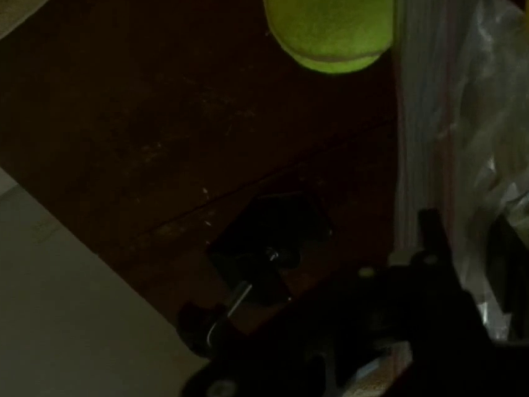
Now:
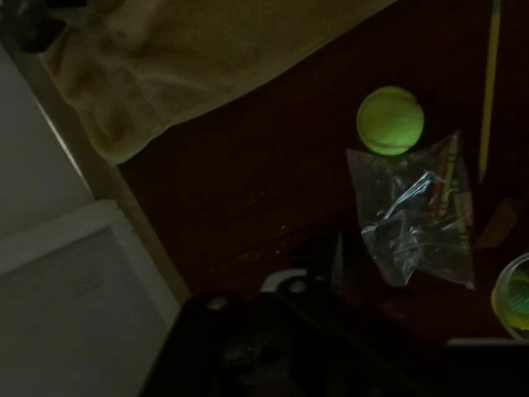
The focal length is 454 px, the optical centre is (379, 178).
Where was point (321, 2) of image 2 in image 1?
out of view
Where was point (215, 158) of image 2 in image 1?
[73, 96]
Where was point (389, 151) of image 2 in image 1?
[341, 67]
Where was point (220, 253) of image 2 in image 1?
[132, 228]
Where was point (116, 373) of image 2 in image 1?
[110, 309]
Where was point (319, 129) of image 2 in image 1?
[218, 30]
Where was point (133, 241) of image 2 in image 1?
hidden
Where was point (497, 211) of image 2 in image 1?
out of view
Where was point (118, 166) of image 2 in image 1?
out of view
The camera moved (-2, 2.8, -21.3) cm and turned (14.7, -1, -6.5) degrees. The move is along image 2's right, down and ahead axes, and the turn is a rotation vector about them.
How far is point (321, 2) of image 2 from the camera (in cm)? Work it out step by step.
In image 1: out of view, so can't triangulate
Depth by eye ≈ 45.2 cm
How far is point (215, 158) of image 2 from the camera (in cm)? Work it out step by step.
In image 1: (73, 96)
Lens distortion: small
Corrected for the turn = (73, 96) rotated by (-14.7, 1, 6.5) degrees = (95, 181)
Parallax in x = 95 − 215 = -120 px
Pixels from centre = 95 − 379 = -284 px
Depth = (focal length × move right − pixels from centre × move ahead) ÷ parallax = (454 × (-2) − (-284) × (-21.3)) ÷ (-120) = (-908 − 6049.2) ÷ (-120) = -6957.2 ÷ (-120) = 58.0 cm
